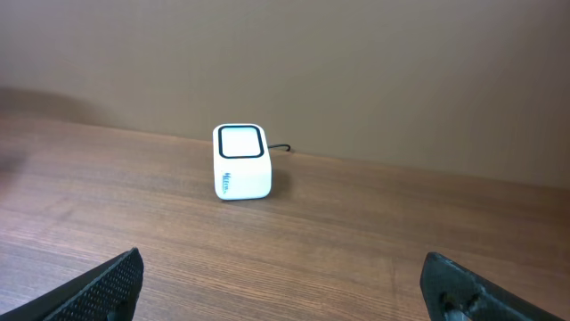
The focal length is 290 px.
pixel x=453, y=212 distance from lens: 464 mm
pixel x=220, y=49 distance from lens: 587 mm
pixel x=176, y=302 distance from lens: 289 mm
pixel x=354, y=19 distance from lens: 515 mm
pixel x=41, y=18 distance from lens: 644 mm
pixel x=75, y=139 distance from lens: 639 mm
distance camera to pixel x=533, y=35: 471 mm
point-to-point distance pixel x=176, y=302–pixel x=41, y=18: 728 mm
